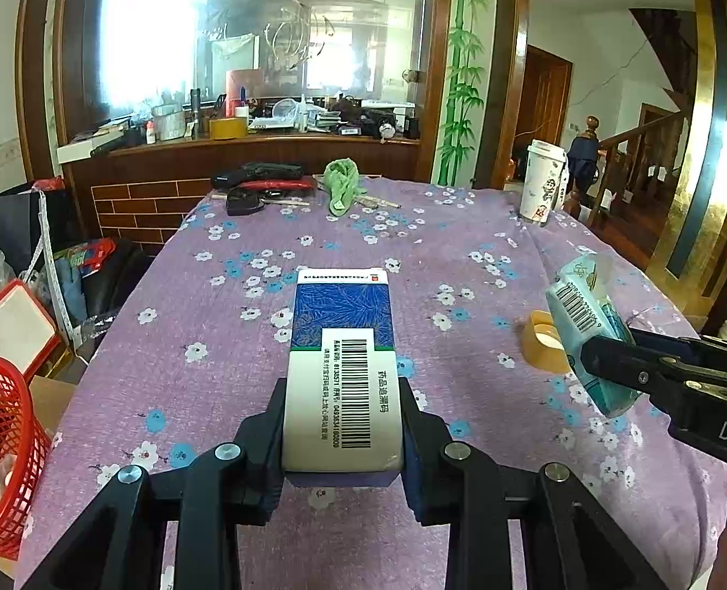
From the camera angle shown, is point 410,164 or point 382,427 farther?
point 410,164

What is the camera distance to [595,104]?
3.345m

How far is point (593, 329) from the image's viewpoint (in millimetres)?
134

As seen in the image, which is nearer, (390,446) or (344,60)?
(390,446)

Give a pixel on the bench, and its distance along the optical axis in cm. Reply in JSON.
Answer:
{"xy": [215, 351], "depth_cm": 28.8}

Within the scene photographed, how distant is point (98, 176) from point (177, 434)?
1072 mm

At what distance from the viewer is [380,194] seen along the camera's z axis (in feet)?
2.274

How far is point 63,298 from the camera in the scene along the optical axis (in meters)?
0.626

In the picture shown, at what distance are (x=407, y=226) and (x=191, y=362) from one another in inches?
16.44

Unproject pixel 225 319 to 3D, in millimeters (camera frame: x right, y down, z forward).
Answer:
(-143, 25, 326)

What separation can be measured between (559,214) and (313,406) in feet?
2.900

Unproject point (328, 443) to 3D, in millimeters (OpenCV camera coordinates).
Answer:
(-9, 42, 87)

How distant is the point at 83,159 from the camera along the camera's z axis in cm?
75.9

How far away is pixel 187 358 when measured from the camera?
275 millimetres

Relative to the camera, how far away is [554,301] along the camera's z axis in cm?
15.0

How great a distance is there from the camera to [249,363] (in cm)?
28.3

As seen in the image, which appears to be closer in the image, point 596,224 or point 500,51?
point 500,51

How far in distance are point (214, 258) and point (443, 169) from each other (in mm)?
907
